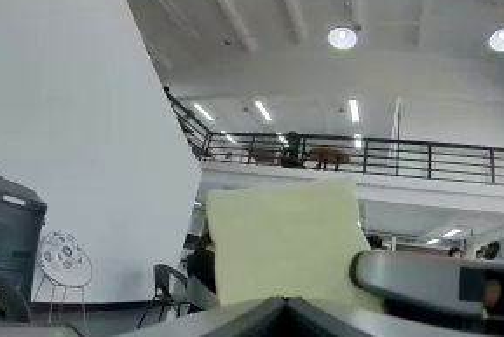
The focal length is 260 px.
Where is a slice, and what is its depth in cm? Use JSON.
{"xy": [285, 243], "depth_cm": 16.2}
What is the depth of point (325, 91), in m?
6.190
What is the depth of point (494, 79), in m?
4.851
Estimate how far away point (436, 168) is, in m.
4.894
